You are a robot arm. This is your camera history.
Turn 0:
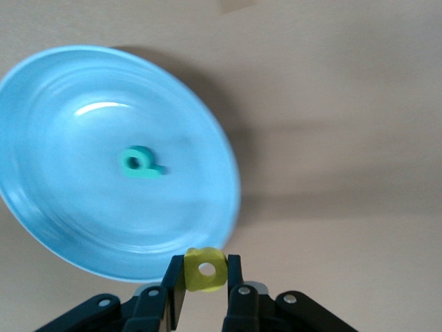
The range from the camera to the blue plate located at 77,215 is 24.3 centimeters.
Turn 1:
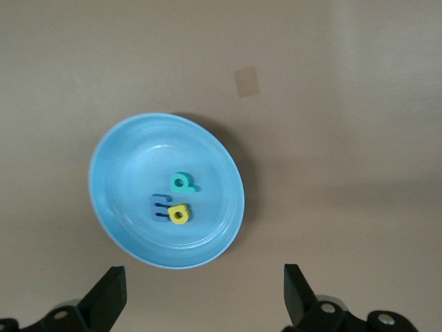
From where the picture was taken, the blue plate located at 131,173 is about 34.4 centimeters away.
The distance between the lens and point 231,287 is 36.6 centimeters.
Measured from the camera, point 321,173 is 30.2 centimeters away.
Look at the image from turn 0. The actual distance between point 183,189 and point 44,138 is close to 11.9 centimeters.
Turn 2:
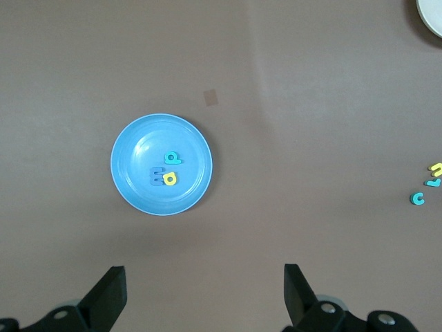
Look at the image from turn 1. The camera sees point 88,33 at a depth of 31.4 centimeters.
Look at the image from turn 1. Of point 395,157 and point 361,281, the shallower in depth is point 395,157.
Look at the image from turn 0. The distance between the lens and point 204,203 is 22.0 centimeters.
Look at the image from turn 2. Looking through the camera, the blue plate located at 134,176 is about 53.7 centimeters away.
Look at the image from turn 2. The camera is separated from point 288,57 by 51.5 centimeters.
